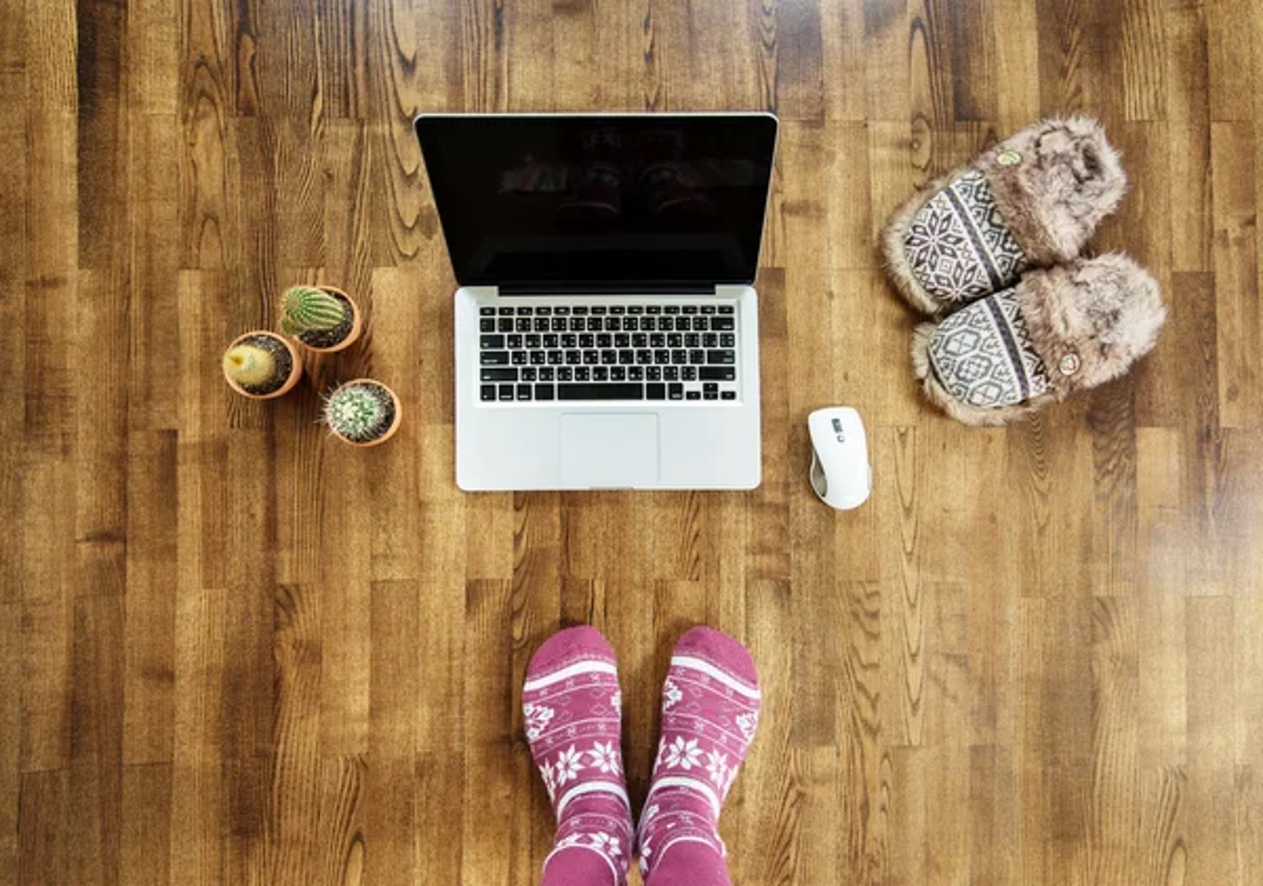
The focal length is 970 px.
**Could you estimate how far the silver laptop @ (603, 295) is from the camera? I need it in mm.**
The camera is 987 millimetres from the silver laptop @ (603, 295).

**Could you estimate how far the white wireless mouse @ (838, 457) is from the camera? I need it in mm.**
The camera is 997 millimetres from the white wireless mouse @ (838, 457).

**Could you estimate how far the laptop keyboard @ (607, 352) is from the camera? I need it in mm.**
The camera is 989 millimetres from the laptop keyboard @ (607, 352).

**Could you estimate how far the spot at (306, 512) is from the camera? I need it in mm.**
The camera is 1060 millimetres from the spot at (306, 512).

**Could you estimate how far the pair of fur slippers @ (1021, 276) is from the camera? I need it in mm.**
The camera is 1045 millimetres from the pair of fur slippers @ (1021, 276).

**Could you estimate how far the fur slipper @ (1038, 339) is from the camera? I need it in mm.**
The camera is 1014 millimetres from the fur slipper @ (1038, 339).

